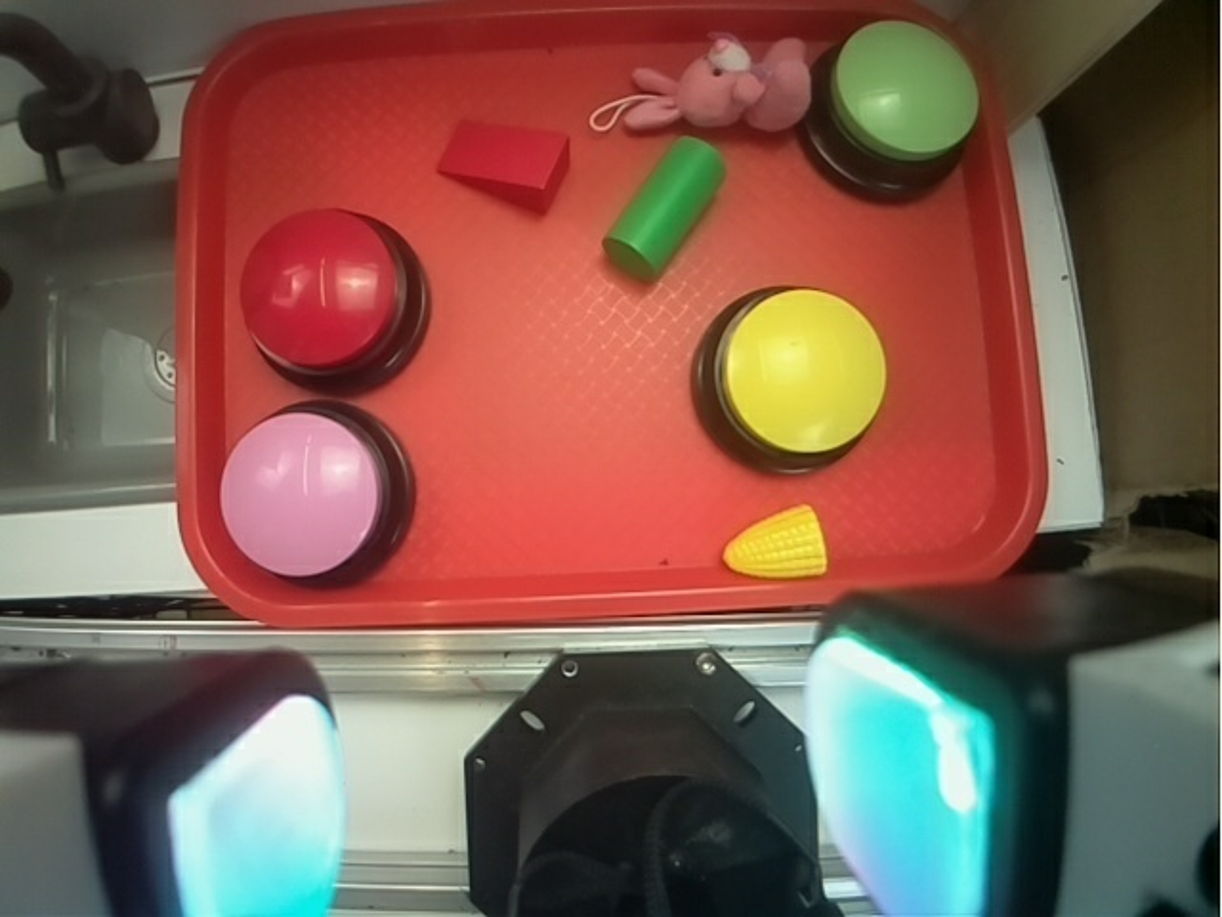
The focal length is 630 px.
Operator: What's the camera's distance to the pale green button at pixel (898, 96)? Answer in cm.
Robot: 27.8 cm
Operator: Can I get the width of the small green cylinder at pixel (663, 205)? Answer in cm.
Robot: 3.0 cm
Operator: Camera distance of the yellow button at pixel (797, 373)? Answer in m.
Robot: 0.270 m
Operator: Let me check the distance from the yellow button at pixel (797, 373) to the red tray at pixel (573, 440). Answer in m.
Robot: 0.105 m
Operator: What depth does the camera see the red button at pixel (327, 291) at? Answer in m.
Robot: 0.274 m
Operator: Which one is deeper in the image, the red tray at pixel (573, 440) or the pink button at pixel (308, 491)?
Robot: the red tray
